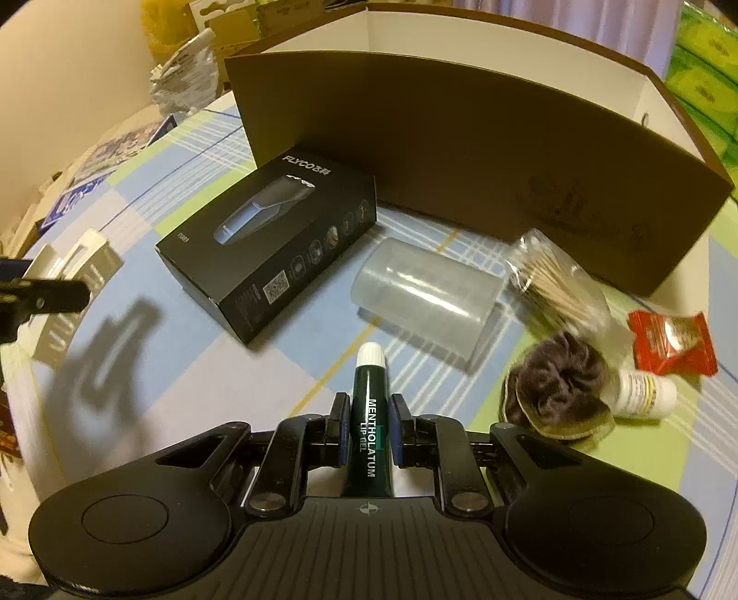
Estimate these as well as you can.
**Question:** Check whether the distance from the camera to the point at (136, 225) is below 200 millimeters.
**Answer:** no

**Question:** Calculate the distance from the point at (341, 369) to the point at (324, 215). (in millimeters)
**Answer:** 86 millimeters

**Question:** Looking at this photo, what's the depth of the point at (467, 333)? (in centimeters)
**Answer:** 16.6 centimeters

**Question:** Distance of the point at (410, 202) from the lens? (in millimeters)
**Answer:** 237 millimeters

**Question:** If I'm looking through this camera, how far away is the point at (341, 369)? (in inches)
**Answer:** 7.3 inches

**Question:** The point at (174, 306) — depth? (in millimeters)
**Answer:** 212 millimeters

